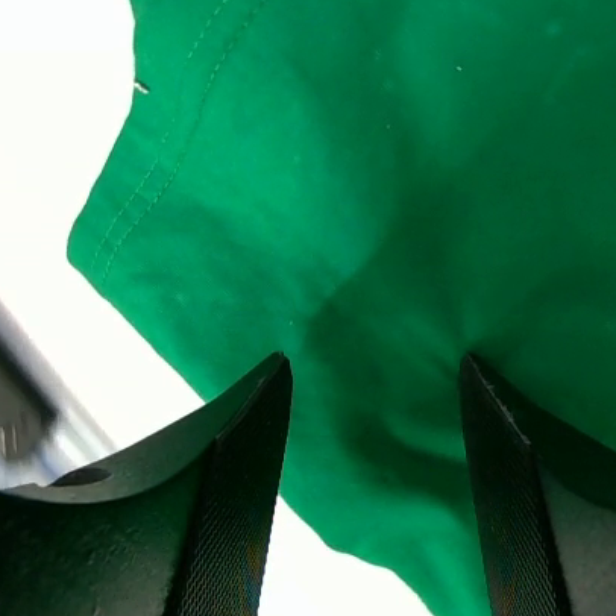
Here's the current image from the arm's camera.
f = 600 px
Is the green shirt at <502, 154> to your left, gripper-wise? nope
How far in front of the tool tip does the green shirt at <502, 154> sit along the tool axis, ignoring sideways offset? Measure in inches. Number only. 0.5
